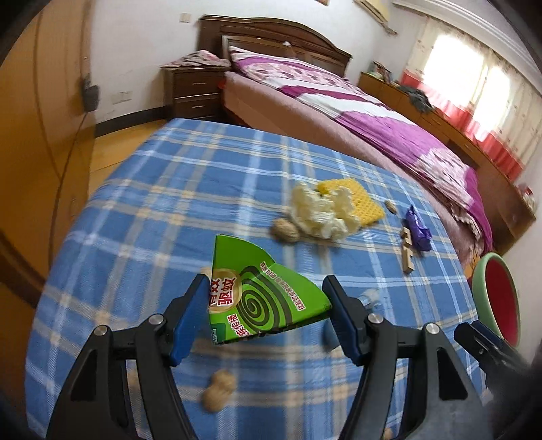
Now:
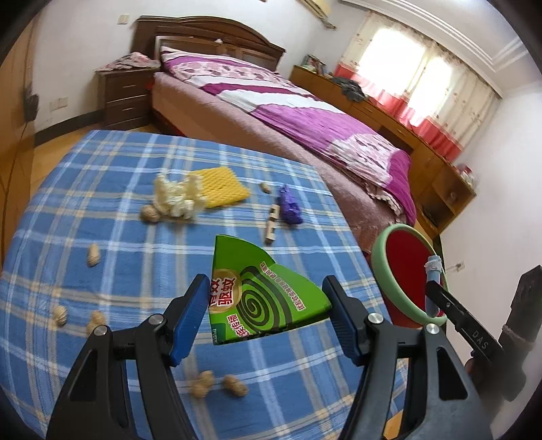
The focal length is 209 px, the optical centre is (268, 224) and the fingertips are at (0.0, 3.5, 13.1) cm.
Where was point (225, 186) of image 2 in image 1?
[361, 203]
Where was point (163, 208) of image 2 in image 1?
[306, 226]
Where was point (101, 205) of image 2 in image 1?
[209, 211]
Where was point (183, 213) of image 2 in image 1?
[331, 235]
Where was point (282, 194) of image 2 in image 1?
[411, 217]
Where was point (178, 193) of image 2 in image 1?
[327, 208]
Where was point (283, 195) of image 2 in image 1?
[412, 218]
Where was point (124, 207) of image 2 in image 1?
[245, 218]
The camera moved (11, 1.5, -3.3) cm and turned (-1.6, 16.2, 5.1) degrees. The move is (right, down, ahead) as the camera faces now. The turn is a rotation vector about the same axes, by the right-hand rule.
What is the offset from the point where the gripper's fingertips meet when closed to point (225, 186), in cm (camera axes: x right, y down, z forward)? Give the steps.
In image 1: (361, 203)
Lens distortion: too large to triangulate
Depth: about 31.7 cm
Right of the camera: about -6.7 cm
Down from the camera: about -5.8 cm
Offset = (right, down, depth) - fingertips = (-6.7, -5.8, 31.7) - (0.0, 3.5, 13.1) = (-6.7, -9.3, 18.6) cm
Would closing now pinch that exact spot? no
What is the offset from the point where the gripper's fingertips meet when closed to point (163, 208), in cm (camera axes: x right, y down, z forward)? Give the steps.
In image 1: (306, 226)
Lens distortion: too large to triangulate
Depth: about 23.6 cm
Right of the camera: about -13.1 cm
Down from the camera: about -1.9 cm
Offset = (right, down, depth) - fingertips = (-13.1, -1.9, 23.6) - (0.0, 3.5, 13.1) = (-13.1, -5.4, 10.5) cm
Would closing now pinch that exact spot? no
